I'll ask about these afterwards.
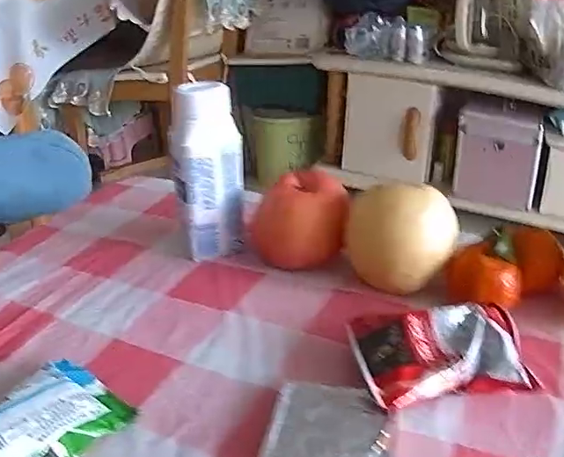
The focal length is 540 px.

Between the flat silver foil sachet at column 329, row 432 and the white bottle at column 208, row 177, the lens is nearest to the flat silver foil sachet.
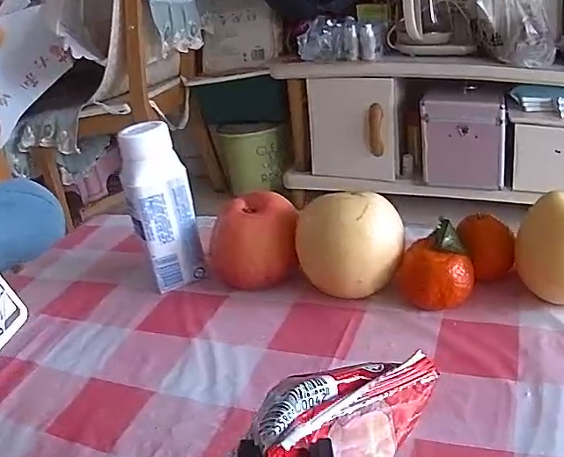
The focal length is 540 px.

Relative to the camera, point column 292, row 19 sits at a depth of 150.1cm.
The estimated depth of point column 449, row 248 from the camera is 36.3cm.
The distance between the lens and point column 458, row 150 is 133.3cm.
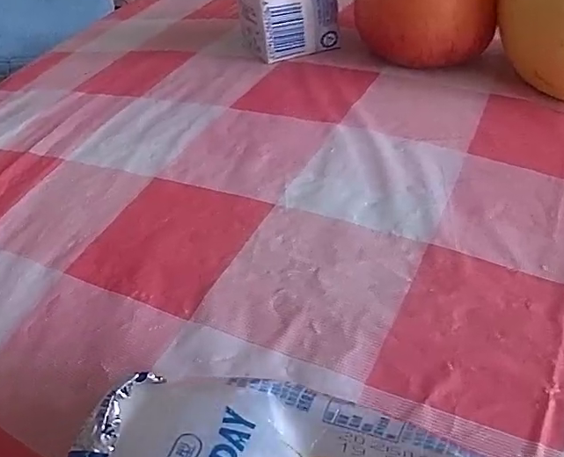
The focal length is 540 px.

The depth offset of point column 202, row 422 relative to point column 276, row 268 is -6.9cm.
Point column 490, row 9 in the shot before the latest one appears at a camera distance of 118.6cm.
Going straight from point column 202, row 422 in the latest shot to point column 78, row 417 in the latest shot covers 5.6cm.
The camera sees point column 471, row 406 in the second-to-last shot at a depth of 28.4cm.
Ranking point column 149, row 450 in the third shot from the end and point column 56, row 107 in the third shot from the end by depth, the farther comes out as point column 56, row 107 in the third shot from the end.
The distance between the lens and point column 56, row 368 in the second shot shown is 36.8cm.
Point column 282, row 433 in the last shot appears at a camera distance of 10.3cm.
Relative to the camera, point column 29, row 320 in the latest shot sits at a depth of 16.7cm.
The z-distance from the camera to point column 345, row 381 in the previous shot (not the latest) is 13.6cm.
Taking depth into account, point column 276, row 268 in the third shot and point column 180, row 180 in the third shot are 6.7cm apart.
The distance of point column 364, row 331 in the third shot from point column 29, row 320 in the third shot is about 11.1cm.
